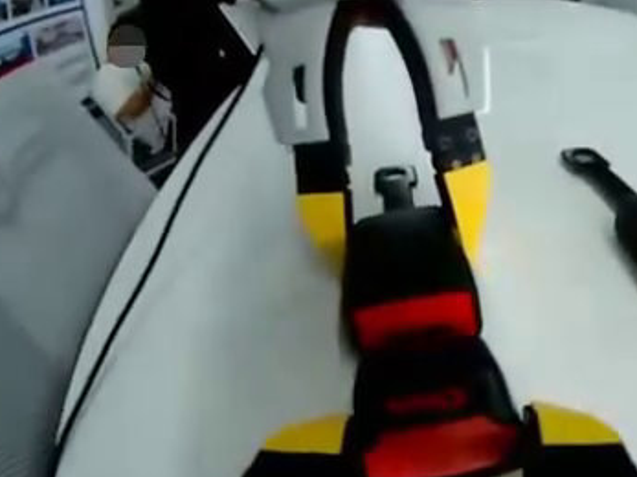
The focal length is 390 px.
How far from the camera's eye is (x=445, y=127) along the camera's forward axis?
5.88 inches

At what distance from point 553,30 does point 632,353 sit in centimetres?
73.5

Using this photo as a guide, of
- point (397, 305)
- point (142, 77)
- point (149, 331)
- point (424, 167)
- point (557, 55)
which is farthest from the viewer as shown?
point (142, 77)

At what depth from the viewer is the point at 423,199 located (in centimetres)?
22.5

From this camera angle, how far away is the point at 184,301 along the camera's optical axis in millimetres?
215

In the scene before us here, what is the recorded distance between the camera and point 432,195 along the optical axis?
0.227 metres

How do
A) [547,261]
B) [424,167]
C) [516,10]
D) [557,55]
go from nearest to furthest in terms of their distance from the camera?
1. [547,261]
2. [424,167]
3. [557,55]
4. [516,10]

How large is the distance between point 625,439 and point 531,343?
5.4 centimetres

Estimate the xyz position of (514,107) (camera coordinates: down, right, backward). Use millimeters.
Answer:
(-122, 172, -304)

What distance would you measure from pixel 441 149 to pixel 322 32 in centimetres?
7.1

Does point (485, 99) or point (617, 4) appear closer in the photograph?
point (485, 99)

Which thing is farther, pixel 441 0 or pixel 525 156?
pixel 525 156

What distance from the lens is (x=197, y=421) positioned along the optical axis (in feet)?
0.490

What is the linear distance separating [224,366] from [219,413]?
0.025 meters

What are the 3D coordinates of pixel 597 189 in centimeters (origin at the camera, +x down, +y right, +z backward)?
(-3.0, 16.2, -18.4)

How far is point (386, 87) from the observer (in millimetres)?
429

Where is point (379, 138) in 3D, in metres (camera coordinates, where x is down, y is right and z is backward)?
(-0.083, 0.048, -0.312)

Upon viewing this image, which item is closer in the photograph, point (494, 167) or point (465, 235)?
point (465, 235)

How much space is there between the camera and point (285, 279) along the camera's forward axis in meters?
0.203

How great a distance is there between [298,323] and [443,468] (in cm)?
9.9

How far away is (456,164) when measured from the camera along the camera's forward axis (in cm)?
15.3

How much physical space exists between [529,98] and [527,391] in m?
0.306

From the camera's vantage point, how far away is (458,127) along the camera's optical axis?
149 mm
